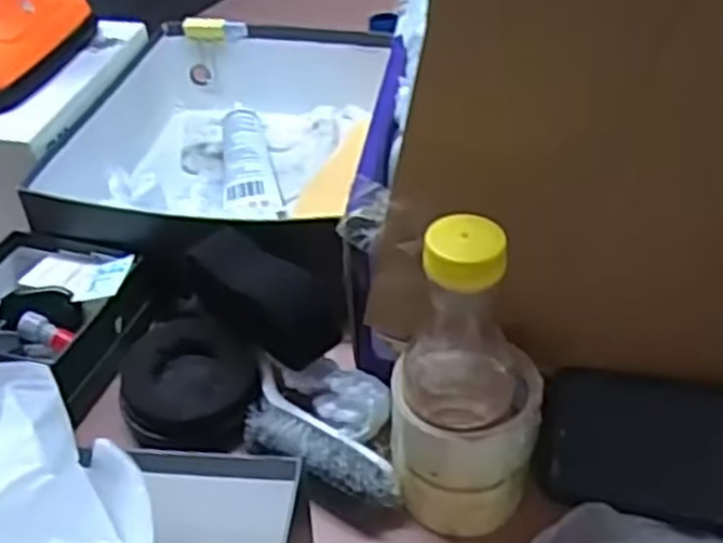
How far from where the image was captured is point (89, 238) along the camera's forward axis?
65.3 centimetres

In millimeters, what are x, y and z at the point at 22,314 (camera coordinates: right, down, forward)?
(-234, 29, 594)

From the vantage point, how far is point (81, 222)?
0.663 meters

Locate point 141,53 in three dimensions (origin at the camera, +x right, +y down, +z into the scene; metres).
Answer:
(-0.208, -0.206, 0.812)

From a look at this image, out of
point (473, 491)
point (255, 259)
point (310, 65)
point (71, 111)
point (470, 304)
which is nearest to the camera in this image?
point (470, 304)

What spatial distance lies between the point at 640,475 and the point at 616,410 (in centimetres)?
4.1

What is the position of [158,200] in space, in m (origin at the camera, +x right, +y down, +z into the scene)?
(-0.159, -0.055, 0.672)

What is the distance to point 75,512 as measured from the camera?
0.412 meters

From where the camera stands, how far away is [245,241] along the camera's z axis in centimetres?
57.1

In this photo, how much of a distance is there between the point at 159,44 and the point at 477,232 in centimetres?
55.1

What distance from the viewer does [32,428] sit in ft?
1.356

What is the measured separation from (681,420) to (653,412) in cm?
1.7

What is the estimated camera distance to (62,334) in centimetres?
59.8

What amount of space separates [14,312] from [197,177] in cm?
23.7

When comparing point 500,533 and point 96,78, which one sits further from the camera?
point 96,78

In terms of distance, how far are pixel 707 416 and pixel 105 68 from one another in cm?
57.4

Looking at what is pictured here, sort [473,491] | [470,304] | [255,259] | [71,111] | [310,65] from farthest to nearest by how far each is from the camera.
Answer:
[310,65], [71,111], [255,259], [473,491], [470,304]

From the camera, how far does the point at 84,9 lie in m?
0.795

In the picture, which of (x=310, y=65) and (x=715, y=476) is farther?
(x=310, y=65)

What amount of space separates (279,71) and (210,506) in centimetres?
49.3

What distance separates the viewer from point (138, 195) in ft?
2.191

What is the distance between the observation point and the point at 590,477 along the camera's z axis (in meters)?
0.522

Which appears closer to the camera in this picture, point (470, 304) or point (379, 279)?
point (470, 304)
